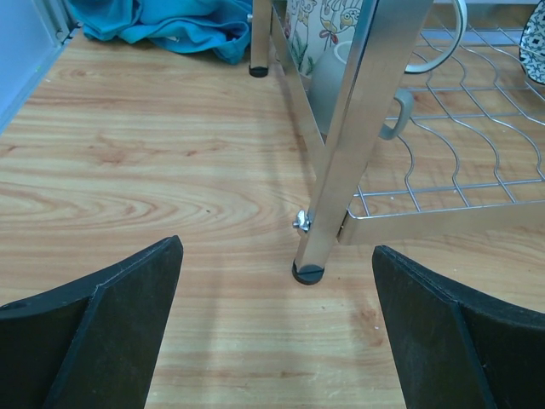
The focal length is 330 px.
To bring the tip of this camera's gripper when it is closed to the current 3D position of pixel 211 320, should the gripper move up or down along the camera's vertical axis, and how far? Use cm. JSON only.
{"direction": "down", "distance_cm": 5.6}

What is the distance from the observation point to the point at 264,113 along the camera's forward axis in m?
0.353

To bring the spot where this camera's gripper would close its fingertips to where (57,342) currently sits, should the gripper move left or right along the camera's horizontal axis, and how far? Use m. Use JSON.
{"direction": "left", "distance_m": 0.044}

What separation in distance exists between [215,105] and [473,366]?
1.105 ft

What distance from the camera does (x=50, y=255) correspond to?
9.38 inches

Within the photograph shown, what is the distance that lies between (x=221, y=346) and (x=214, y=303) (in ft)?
0.095

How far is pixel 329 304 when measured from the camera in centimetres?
23.2

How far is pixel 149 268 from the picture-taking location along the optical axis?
0.372ft

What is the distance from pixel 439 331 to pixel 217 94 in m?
0.340

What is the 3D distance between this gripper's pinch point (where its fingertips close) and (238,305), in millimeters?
95

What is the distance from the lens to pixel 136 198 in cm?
27.4

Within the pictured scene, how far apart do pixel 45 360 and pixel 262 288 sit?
0.582ft

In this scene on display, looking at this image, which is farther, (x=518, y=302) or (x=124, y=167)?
(x=124, y=167)

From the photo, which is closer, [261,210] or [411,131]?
[261,210]

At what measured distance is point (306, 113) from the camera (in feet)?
0.816

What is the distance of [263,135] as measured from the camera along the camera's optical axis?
332 mm

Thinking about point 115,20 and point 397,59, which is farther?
point 115,20

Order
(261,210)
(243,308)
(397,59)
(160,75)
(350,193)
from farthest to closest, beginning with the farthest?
(160,75)
(261,210)
(243,308)
(350,193)
(397,59)

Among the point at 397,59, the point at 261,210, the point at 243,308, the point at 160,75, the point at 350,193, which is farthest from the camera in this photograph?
the point at 160,75

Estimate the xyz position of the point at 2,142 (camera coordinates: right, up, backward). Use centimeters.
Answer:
(-25.2, 5.9, -30.1)

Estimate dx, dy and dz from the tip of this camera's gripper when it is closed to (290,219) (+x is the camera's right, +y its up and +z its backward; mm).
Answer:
(11, 9, -125)

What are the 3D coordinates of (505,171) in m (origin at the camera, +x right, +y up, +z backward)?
(0.227, 0.036, -0.328)

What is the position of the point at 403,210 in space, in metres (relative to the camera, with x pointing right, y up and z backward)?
(0.109, -0.003, -0.288)

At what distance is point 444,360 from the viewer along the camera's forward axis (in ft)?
0.278

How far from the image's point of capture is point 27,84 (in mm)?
398

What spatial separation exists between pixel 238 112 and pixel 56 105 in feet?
0.608

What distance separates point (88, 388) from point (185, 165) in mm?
238
